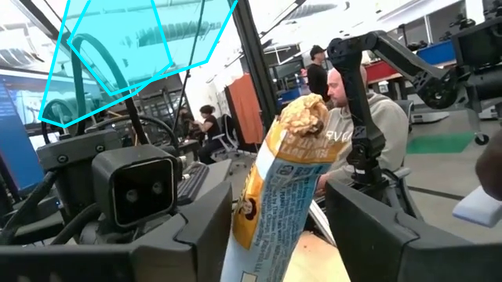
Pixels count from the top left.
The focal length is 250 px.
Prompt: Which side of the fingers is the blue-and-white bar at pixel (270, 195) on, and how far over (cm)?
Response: 0.4 cm left

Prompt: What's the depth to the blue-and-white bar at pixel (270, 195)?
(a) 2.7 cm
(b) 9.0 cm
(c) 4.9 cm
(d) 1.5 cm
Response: b

